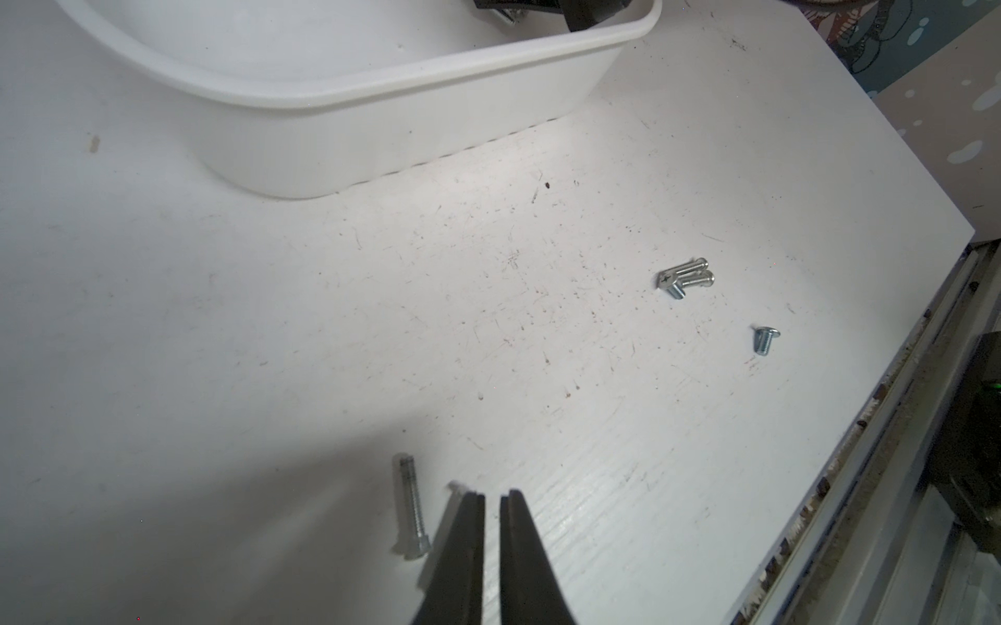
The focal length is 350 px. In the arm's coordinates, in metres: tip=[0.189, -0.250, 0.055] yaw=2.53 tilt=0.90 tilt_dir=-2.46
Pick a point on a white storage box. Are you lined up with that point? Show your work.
White storage box: pixel (335, 92)
Spot straight below the gripper: (455, 490)
Offset right in the picture ≈ -0.055 m
Offset up in the picture ≈ 0.101 m
Picture right, in the arm's axes = (cos(yaw), sin(yaw)) = (cos(2.53), sin(2.53)) = (-0.819, 0.574)
Picture up, in the arm's axes = (-sin(yaw), cos(yaw)) = (-0.574, -0.819)
Move = offset right * picture right + offset up * picture up = -0.055 * (-0.819, 0.574) + 0.101 * (-0.574, -0.819) = (-0.013, -0.114) m
New position = tip + move = (0.189, -0.250) + (-0.013, -0.114) = (0.176, -0.364) m
Distance to move = sqrt((-0.013)^2 + (-0.114)^2) = 0.115 m
Lined up (within 0.02 m)? 0.115 >= 0.02, so no
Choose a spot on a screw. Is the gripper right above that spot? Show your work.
Screw: pixel (418, 548)
Spot straight below the gripper: (455, 490)
Offset right in the picture ≈ -0.013 m
Offset up in the picture ≈ -0.018 m
Picture right, in the arm's axes = (cos(yaw), sin(yaw)) = (cos(2.53), sin(2.53)) = (-0.819, 0.574)
Picture up, in the arm's axes = (-sin(yaw), cos(yaw)) = (-0.574, -0.819)
Move = offset right * picture right + offset up * picture up = -0.013 * (-0.819, 0.574) + (-0.018) * (-0.574, -0.819) = (0.021, 0.007) m
New position = tip + move = (0.189, -0.250) + (0.021, 0.007) = (0.210, -0.243) m
Distance to move = sqrt(0.021^2 + 0.007^2) = 0.022 m
Lined up (within 0.02 m)? 0.022 >= 0.02, so no
